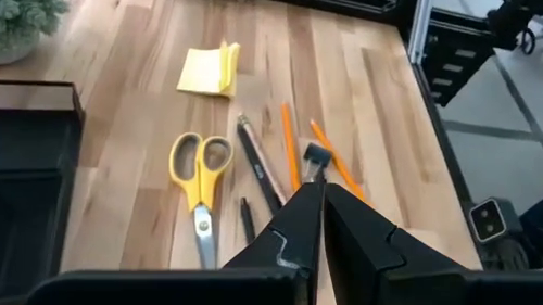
If the scissors were slid left in the camera's view with the gripper held still, would the two get closer?
Answer: no
After the wrist spins the camera 180 degrees about its viewing axis, where does the organizer seen at <14, 119> appear, right or left?
Answer: right
Was the camera aimed too far left to have the organizer seen at <14, 119> centred?
Answer: no
In the camera image, if the gripper moves a little to the right, is it moving away from or toward the scissors?
Answer: away from
